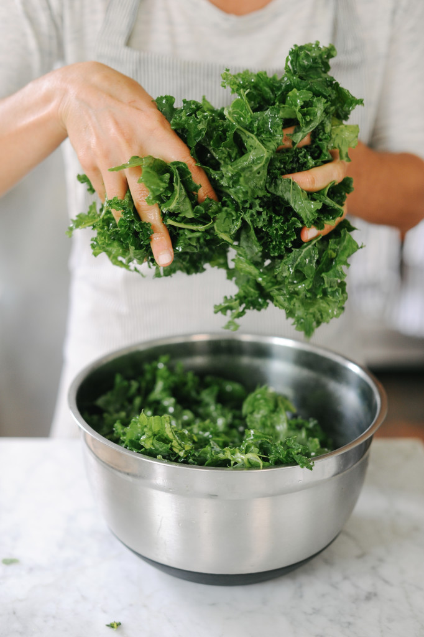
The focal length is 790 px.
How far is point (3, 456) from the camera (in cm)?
81.9
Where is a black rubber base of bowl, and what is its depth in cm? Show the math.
Position in the image: (227, 578)
Edges: (129, 549), (334, 539)
Span in the image = √((334 − 129)² + (549 − 539)²) = 205 px
Actual span ≈ 16.1 cm
Depth = focal length × actual span / span in the image = 790 × 16.1 / 205 = 62.0 cm
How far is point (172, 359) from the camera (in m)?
0.823
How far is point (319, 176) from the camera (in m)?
0.612
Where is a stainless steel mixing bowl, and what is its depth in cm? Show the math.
Position in the image: (224, 497)
Edges: (100, 507), (385, 413)
Span in the image = √((385 − 100)² + (507 − 413)²) = 300 px
Actual span ≈ 23.4 cm
Depth = focal length × actual span / span in the image = 790 × 23.4 / 300 = 61.6 cm
